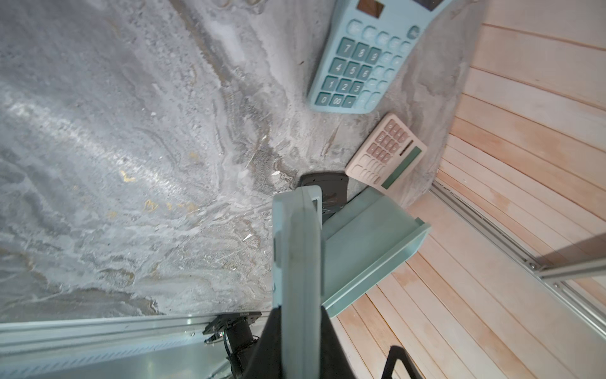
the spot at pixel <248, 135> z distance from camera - 23.9 cm
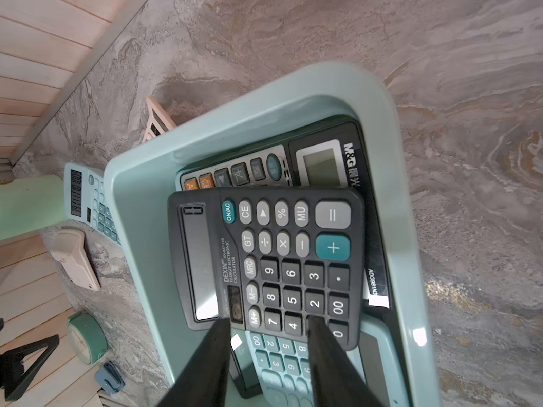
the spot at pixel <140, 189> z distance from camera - 20.4 cm
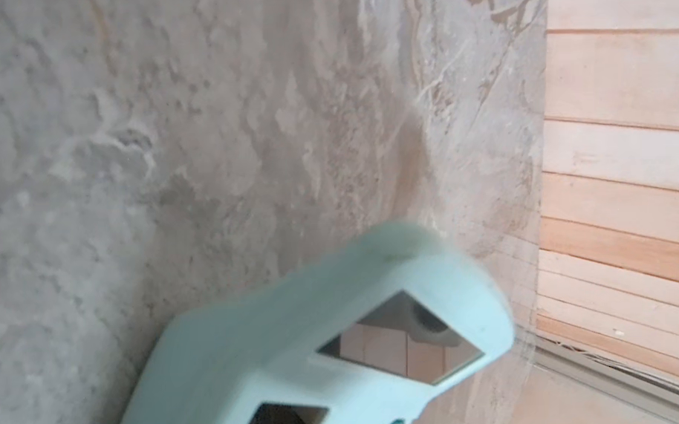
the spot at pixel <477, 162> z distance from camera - 24.0 cm
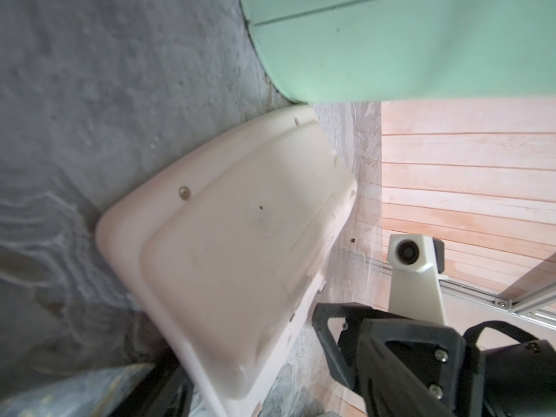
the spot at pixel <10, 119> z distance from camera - 4.4 cm
